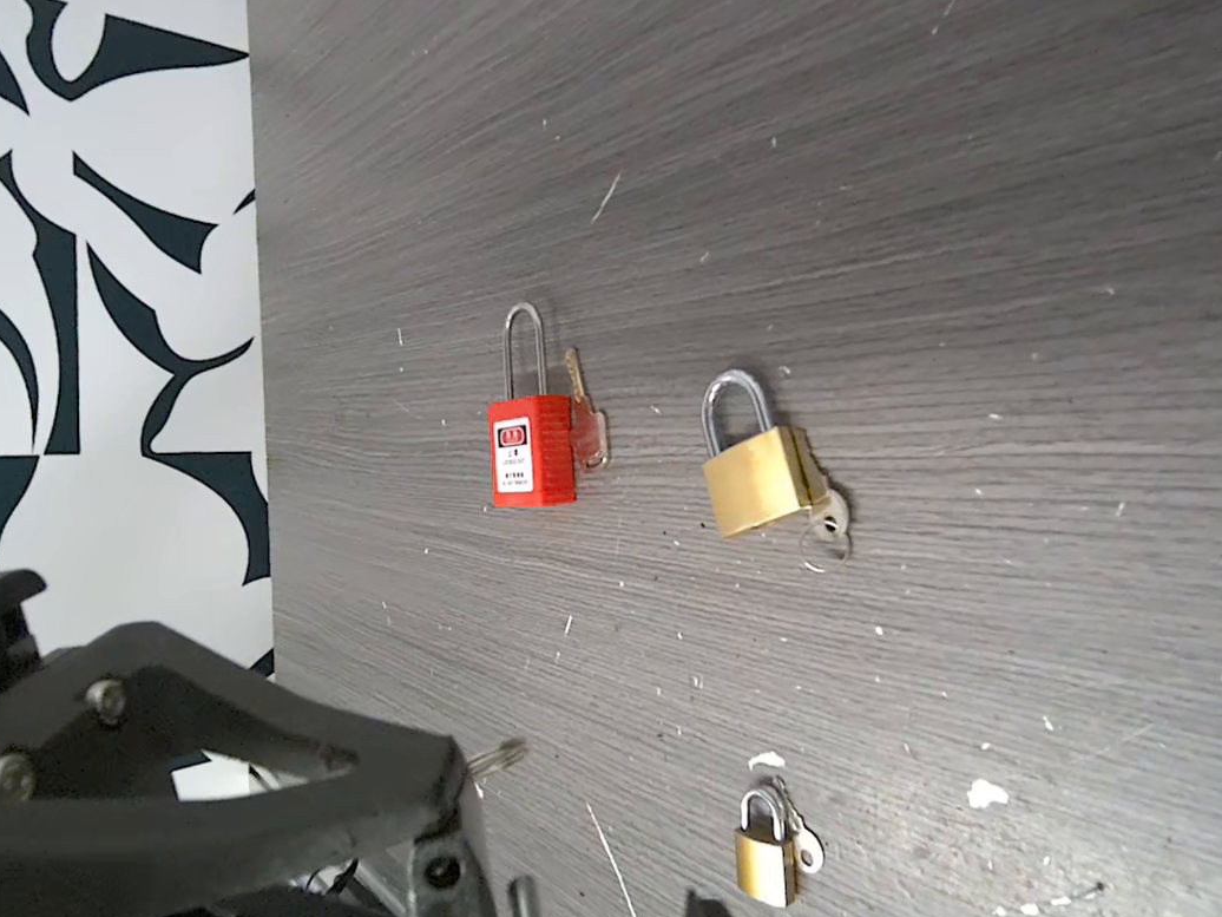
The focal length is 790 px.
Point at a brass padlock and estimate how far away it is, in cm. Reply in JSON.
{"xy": [764, 482], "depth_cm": 26.4}
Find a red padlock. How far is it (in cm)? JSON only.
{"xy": [529, 423], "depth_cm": 34.7}
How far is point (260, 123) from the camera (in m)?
0.63
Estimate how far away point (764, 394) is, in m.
0.27
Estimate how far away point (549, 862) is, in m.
0.39
